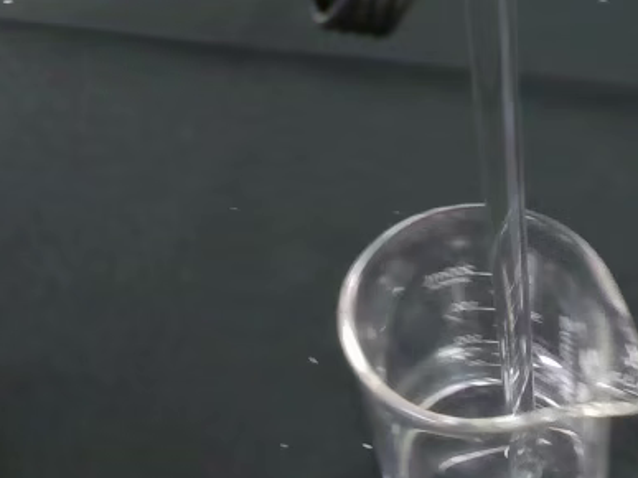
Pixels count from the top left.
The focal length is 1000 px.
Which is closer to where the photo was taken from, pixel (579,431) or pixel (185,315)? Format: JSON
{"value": "pixel (579,431)"}
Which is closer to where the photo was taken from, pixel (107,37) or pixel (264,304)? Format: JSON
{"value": "pixel (264,304)"}
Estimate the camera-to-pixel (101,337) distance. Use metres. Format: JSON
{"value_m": 0.384}
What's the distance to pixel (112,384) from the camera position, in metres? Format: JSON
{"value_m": 0.370}
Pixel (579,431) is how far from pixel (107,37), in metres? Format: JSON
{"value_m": 0.342}
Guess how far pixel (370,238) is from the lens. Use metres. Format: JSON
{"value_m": 0.396}
